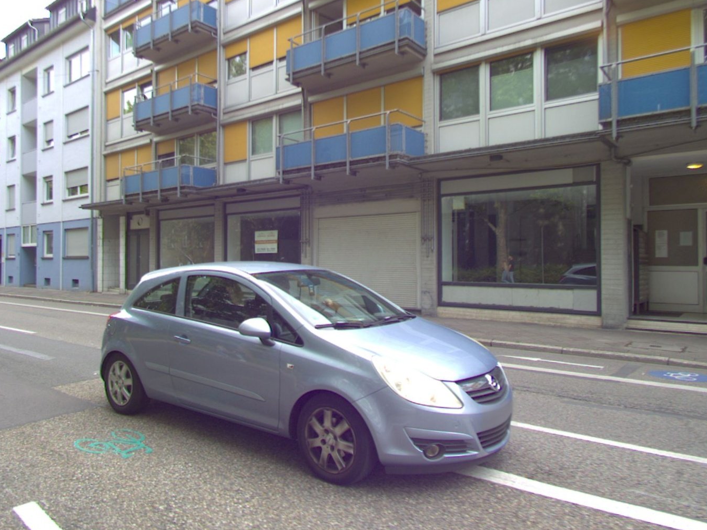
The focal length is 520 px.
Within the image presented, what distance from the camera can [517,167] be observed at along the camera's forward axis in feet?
39.4

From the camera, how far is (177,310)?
469 cm

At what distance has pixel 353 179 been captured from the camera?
47.6 ft

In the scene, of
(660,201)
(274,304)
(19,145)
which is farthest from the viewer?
(19,145)

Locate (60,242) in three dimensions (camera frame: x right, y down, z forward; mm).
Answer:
(-14489, -1061, 24619)

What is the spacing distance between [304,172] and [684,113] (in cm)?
817

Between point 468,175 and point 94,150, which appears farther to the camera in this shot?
point 94,150

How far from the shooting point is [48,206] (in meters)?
25.4

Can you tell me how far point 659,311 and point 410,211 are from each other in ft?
19.4

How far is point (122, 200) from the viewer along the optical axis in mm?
21584

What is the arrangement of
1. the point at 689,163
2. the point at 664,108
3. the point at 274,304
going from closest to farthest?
the point at 274,304
the point at 664,108
the point at 689,163

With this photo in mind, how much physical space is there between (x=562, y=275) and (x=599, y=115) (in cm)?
1498

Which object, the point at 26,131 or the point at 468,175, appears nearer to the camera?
the point at 468,175

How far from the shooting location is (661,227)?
12.7 m

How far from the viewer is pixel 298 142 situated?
45.4 ft

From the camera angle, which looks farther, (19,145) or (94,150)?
(19,145)

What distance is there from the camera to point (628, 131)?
9.66 meters

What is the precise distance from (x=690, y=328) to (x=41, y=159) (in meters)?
28.1

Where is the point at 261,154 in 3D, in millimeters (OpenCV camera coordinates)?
(-3015, -3473, 16701)

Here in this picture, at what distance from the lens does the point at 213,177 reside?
17.7m

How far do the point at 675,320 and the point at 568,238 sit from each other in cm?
1194

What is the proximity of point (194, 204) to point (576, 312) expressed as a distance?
12967mm

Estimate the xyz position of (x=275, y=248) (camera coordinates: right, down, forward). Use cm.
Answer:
(-248, -51, 1646)
